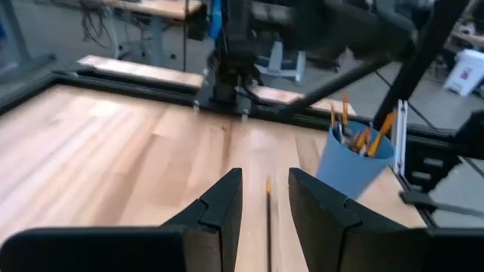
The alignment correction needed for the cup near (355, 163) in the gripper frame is 124 millimeters to the right and 74 millimeters down.
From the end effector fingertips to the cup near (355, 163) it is 222 millimeters.
